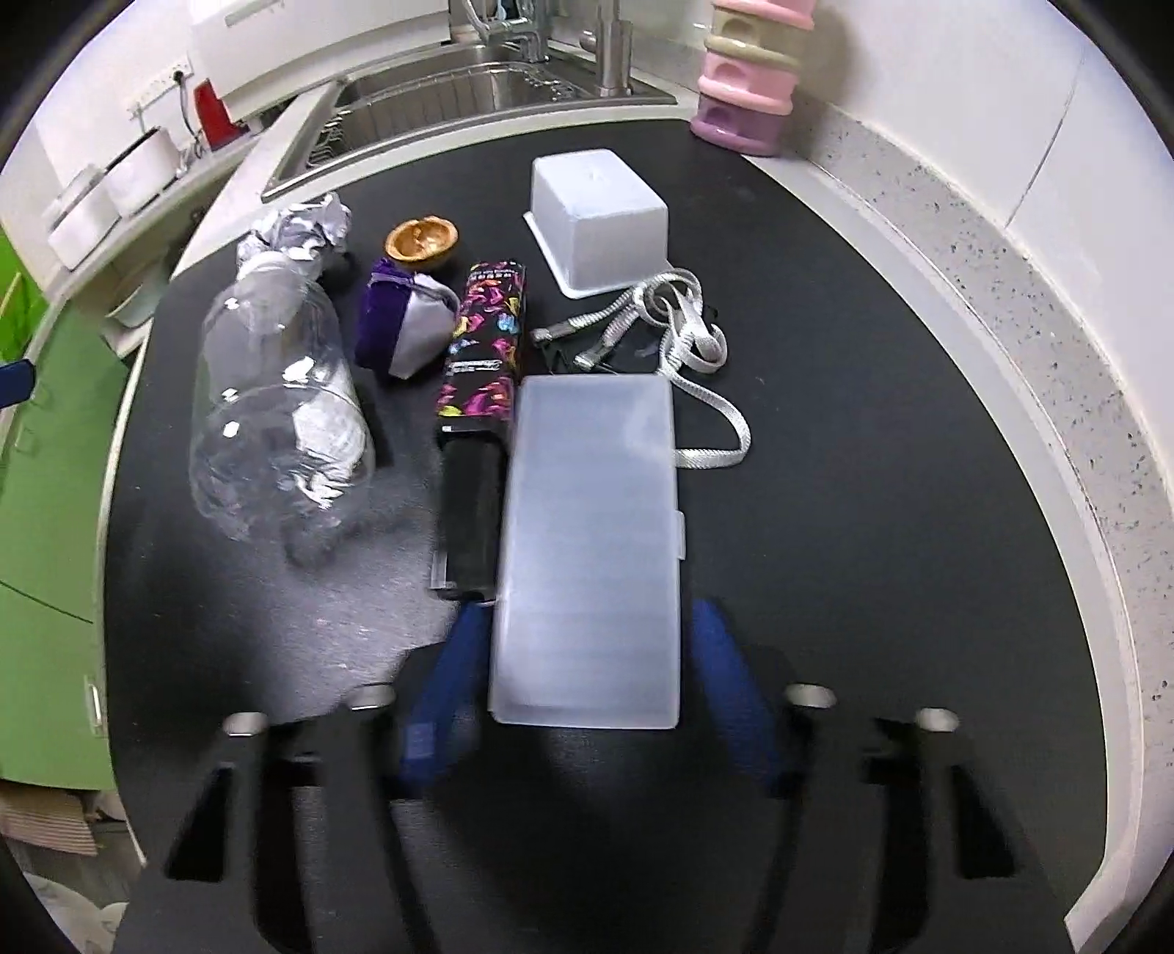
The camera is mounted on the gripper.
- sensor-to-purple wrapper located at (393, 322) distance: 138 millimeters
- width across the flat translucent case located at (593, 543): 50 millimeters
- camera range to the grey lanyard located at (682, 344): 150 millimeters
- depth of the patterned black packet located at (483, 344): 137 millimeters
